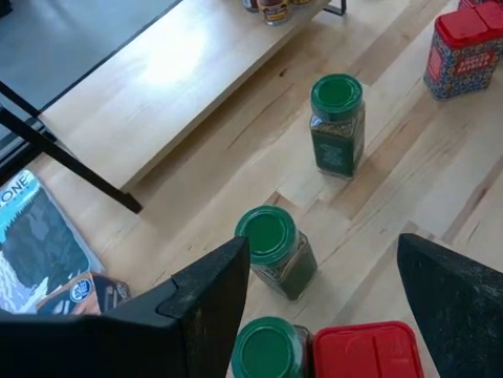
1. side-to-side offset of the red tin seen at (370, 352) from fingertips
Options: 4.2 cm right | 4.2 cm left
4.2 cm right
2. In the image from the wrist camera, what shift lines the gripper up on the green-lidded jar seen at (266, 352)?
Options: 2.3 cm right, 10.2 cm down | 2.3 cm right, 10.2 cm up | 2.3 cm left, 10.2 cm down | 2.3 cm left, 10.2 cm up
2.3 cm left, 10.2 cm down
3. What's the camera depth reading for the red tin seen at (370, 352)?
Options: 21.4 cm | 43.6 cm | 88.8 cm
21.4 cm
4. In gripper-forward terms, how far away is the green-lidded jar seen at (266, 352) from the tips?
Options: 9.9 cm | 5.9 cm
5.9 cm
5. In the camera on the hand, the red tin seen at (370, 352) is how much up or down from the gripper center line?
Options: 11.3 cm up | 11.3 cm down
11.3 cm down
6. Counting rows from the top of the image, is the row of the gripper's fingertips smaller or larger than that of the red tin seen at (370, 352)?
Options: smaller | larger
smaller
